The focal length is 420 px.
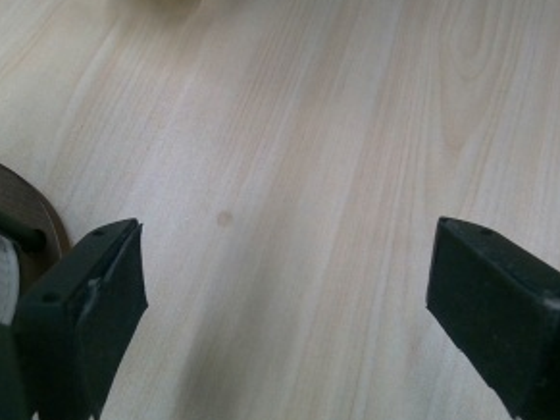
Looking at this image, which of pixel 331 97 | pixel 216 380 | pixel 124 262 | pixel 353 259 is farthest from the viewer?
pixel 331 97

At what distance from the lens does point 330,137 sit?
0.179 m

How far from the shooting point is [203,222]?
0.160m

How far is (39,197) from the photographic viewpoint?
14.6 cm

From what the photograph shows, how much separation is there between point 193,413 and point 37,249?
77mm

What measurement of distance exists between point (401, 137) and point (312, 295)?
0.078m

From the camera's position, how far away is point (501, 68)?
0.658 ft

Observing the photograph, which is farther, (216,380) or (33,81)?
(33,81)

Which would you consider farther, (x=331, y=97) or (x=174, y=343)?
(x=331, y=97)

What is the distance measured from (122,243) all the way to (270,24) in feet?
0.483

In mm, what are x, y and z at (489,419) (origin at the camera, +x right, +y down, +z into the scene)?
(72, 73, 149)

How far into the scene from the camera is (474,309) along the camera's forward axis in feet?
0.277

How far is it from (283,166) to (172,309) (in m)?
0.071

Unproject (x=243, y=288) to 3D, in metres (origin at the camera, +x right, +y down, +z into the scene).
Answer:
(-0.014, 0.029, 0.154)

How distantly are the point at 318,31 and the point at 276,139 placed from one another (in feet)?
0.199

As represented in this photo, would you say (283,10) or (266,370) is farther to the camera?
(283,10)

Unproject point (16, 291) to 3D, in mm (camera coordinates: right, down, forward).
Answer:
(-86, 27, 129)

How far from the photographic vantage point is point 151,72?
180 millimetres

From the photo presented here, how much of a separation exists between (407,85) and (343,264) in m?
0.088

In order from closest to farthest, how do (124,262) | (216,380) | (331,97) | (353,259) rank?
(124,262) < (216,380) < (353,259) < (331,97)

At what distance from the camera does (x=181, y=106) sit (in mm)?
176

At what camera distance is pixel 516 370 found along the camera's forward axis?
0.074 meters

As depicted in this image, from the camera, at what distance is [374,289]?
159mm
